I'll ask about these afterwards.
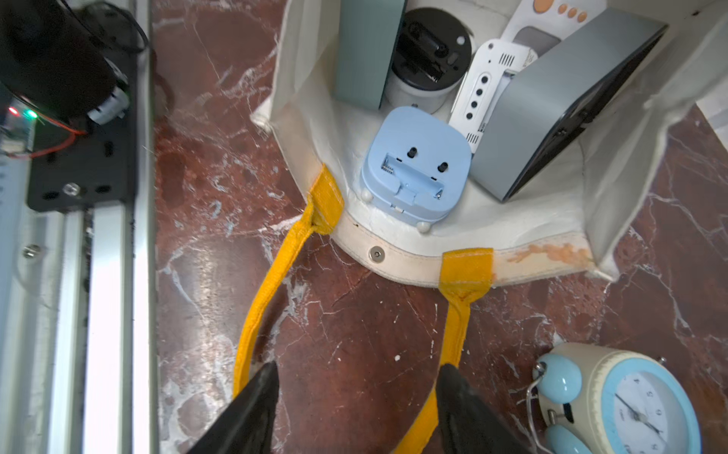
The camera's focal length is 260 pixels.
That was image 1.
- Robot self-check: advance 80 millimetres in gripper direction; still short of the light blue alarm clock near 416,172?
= Yes.
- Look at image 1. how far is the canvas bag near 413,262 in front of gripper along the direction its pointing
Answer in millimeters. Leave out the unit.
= 131
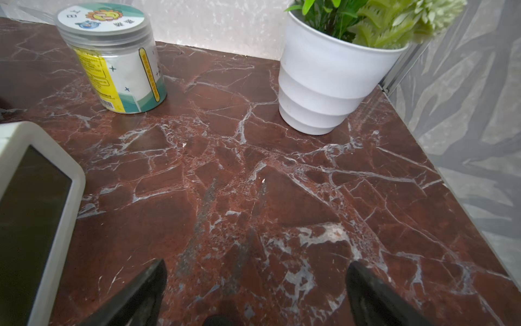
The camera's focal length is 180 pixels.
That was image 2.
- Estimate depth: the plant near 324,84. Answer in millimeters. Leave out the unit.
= 190
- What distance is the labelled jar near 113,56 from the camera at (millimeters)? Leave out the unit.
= 183
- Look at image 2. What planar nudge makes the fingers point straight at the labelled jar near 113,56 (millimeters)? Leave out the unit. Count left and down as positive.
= (+144, -96)
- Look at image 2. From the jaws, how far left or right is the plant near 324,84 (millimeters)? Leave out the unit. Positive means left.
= -70
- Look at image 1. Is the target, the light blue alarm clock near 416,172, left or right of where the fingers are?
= right
